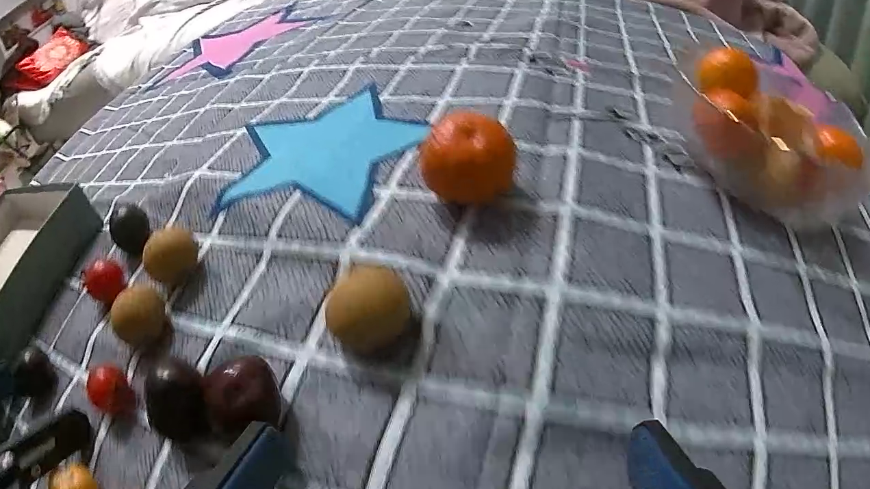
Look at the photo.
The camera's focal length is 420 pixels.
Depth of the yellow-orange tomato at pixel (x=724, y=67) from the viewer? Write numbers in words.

six inches

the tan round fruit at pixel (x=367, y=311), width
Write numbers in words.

one inch

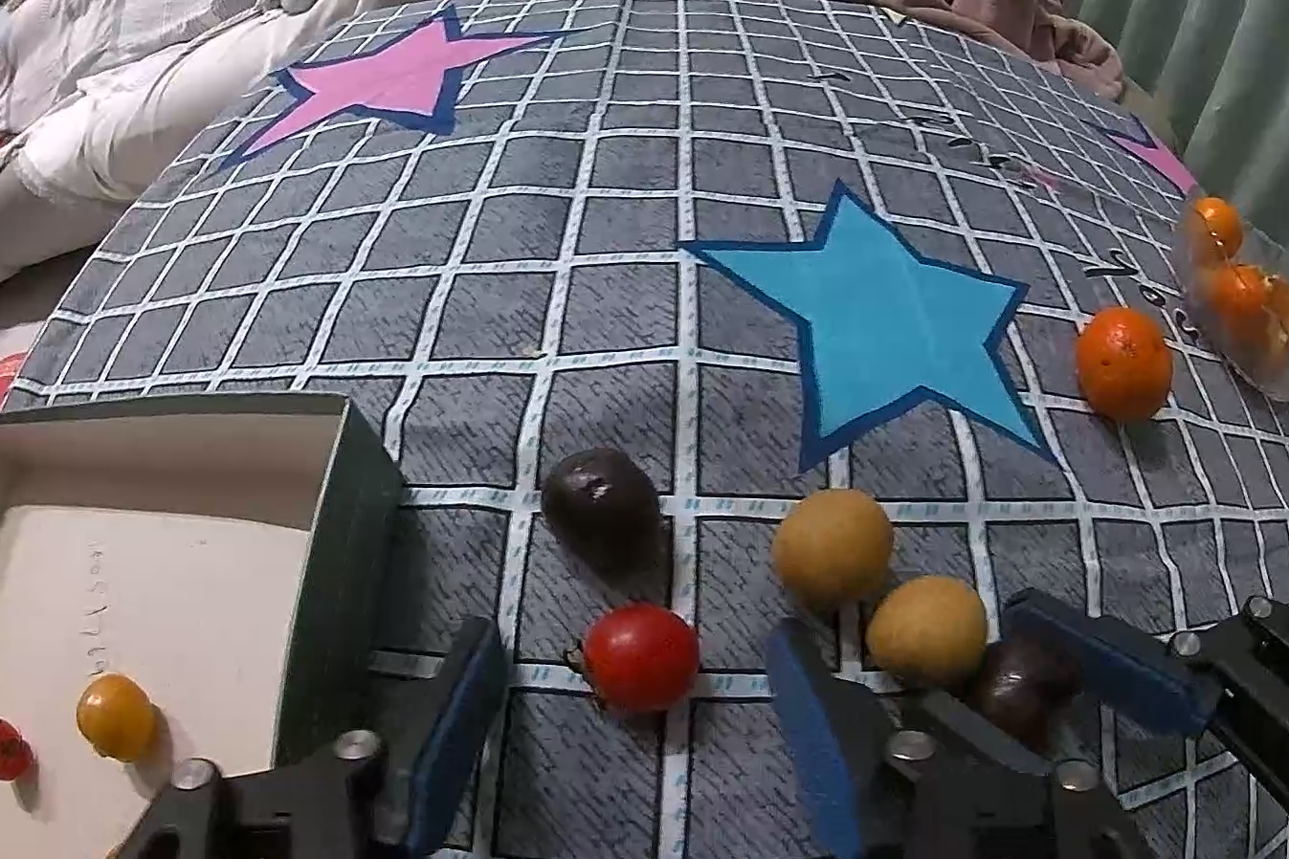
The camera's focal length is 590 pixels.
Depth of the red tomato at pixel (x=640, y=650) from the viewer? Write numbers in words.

four inches

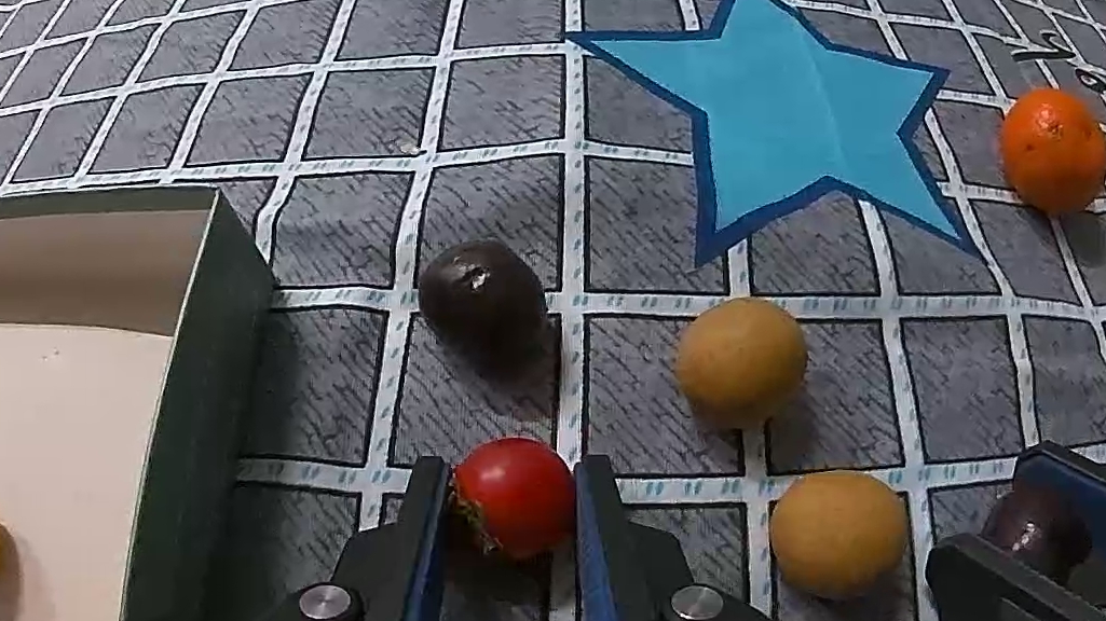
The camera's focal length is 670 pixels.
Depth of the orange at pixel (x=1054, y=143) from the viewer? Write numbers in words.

six inches

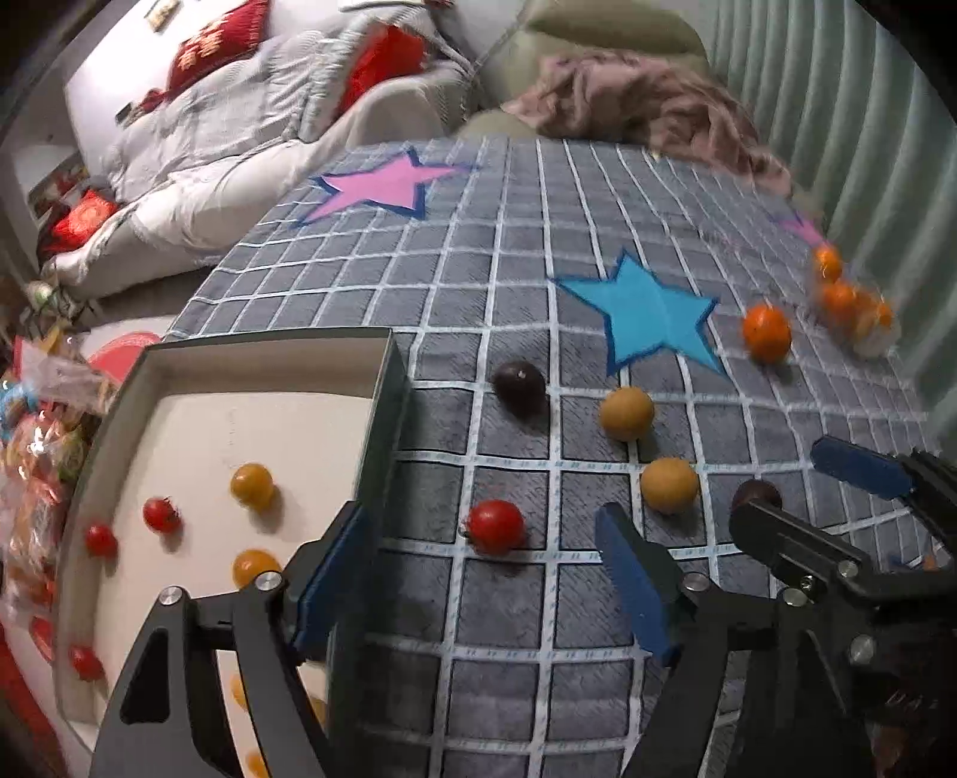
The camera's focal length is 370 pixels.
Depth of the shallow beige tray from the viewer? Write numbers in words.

seven inches

